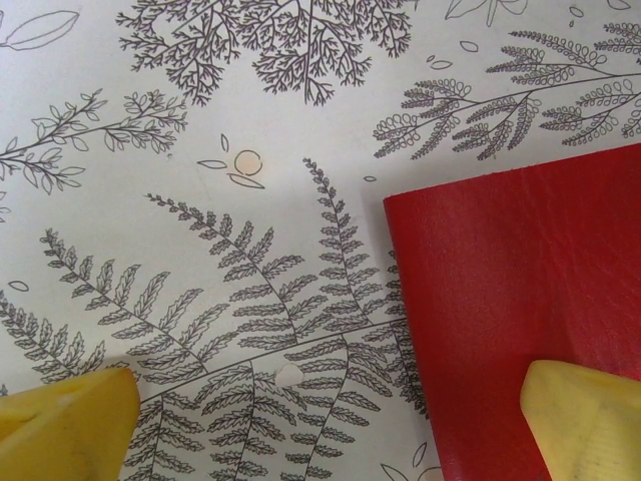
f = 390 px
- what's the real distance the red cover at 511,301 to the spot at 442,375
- 2.5 centimeters
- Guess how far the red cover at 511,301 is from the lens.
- 9.4 centimeters
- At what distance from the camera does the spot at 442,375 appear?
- 9.4 centimeters
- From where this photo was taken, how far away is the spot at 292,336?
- 10.4 centimeters
